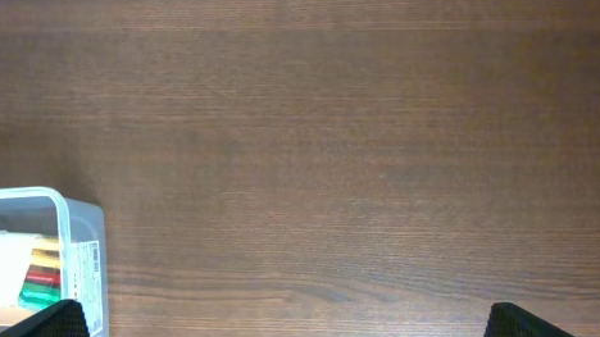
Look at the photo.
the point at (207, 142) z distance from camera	16.5 inches
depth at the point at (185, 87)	16.7 inches
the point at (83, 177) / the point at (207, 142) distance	5.1 inches
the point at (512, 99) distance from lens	17.3 inches
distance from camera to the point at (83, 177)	16.1 inches
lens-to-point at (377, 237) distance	16.3 inches
